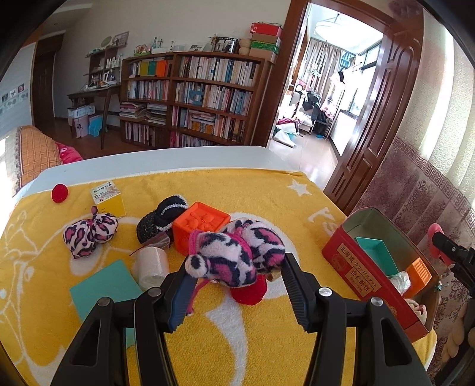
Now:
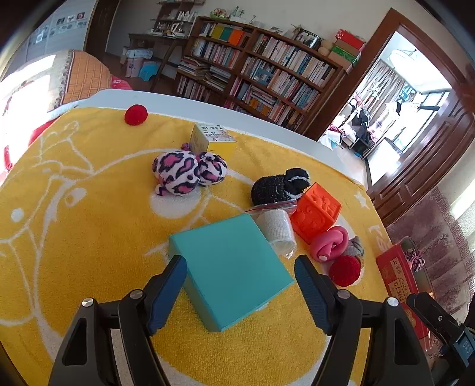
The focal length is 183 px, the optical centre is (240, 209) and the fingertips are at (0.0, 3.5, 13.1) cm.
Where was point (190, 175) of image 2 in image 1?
[84, 243]
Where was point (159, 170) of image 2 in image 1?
[66, 242]
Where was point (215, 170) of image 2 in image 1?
[102, 231]
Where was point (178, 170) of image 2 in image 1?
[75, 241]
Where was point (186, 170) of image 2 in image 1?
[79, 239]
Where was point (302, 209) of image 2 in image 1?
[181, 236]
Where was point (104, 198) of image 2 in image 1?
[45, 270]
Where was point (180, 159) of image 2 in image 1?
[74, 231]
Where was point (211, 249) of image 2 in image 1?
[90, 294]
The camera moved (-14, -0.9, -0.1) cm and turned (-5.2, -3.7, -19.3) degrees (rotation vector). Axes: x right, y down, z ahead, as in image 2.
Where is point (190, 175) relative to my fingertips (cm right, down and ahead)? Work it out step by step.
Match in image 1: (84, 243)
Lens distortion: too large to triangulate
Depth by eye ≈ 17.8 cm
Right of the camera = (x − centre x) × depth ÷ focal length = (190 − 240) × 17.8 ÷ 183 = -4.9 cm
Down from the camera = (y − centre y) × depth ÷ focal length = (175 − 209) × 17.8 ÷ 183 = -3.3 cm
From the fingertips = (right, down, depth) − fingertips = (-4.9, -3.3, 17.8) − (0.0, 3.5, 13.1) = (-4.9, -6.8, 4.7) cm
Would the fingertips close on that exact spot? no
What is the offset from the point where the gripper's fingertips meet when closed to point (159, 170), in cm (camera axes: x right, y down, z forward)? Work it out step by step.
Match in image 1: (66, 242)
Lens distortion: too large to triangulate
Depth by eye ≈ 17.3 cm
Right of the camera ≈ -8.3 cm
Down from the camera ≈ -4.0 cm
From the fingertips = (right, down, depth) − fingertips = (-8.3, -4.0, 17.3) − (0.0, 3.5, 13.1) = (-8.3, -7.5, 4.2) cm
Would the fingertips close on that exact spot? no
